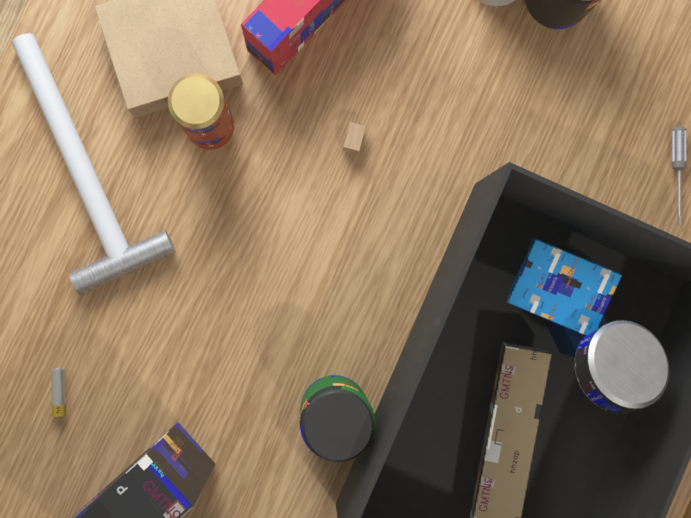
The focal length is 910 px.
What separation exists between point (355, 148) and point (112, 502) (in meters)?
0.433

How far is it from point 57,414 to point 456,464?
1.408ft

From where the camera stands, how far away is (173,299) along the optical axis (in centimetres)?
98.2

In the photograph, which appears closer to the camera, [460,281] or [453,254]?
[460,281]

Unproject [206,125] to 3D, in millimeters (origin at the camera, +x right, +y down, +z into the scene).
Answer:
(-131, -126, 859)

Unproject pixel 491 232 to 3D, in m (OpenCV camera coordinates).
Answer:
(0.161, -0.029, 0.997)

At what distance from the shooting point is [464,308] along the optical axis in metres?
0.993

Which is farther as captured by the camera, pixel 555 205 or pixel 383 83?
pixel 383 83

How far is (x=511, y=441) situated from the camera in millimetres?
933

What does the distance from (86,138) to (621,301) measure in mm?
611

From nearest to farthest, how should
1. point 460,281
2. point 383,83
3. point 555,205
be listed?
point 460,281 < point 555,205 < point 383,83

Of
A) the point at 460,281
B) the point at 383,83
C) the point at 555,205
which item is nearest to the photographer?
the point at 460,281

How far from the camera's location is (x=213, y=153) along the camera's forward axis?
0.990 metres

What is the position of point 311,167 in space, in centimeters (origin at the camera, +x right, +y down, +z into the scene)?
(-3.7, -10.0, 99.4)

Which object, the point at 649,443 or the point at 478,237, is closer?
the point at 478,237

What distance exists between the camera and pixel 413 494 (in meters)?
0.983

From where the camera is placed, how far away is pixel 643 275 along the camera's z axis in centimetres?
100.2

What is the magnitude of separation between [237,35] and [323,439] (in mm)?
449

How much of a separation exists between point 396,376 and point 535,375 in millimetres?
141

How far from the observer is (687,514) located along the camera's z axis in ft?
4.717

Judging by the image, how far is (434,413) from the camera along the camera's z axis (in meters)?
0.987

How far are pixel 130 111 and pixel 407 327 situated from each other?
0.374 metres

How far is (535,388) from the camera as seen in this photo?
3.051 ft
